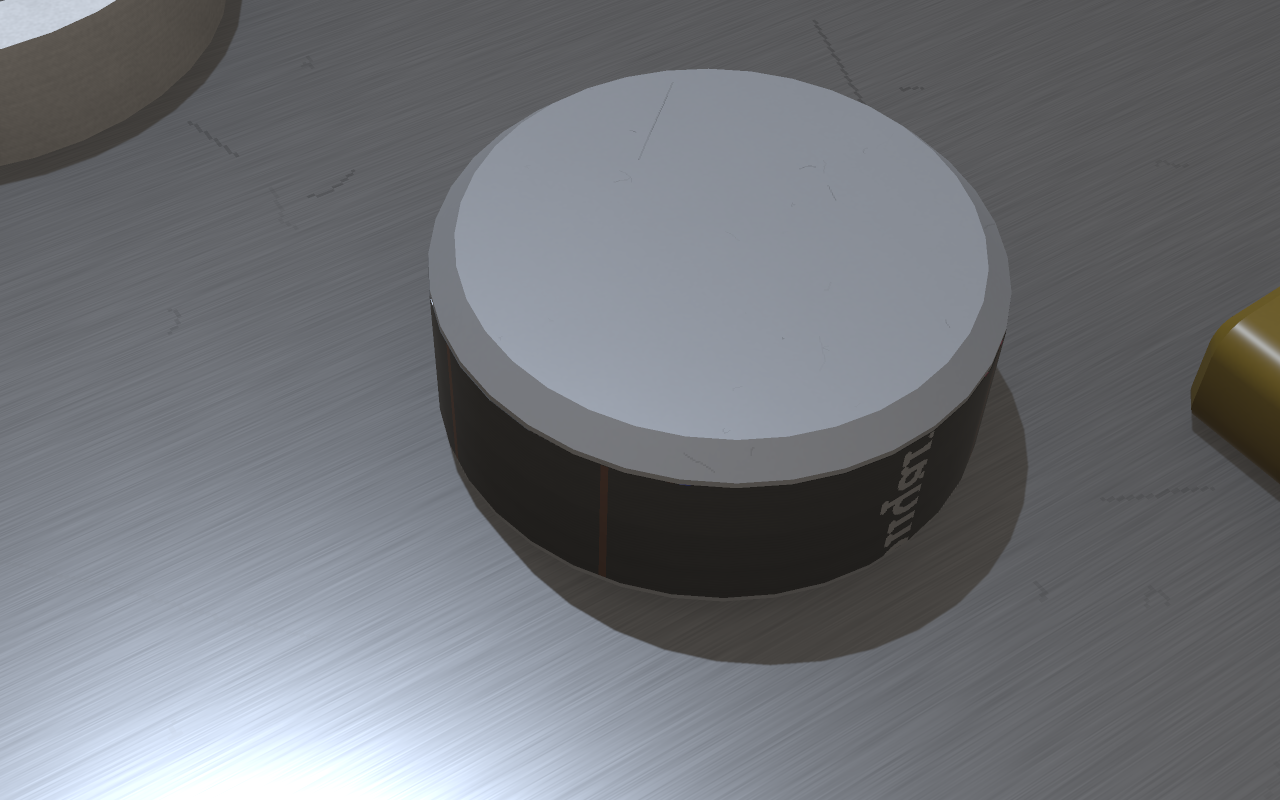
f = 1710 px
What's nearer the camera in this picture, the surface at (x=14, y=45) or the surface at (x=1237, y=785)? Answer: The surface at (x=1237, y=785).
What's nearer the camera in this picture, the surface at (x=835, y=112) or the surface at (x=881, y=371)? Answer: The surface at (x=881, y=371).
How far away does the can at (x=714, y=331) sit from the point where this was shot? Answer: 23.4 centimeters.
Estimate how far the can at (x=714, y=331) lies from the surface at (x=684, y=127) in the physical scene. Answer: 4.3 centimeters.
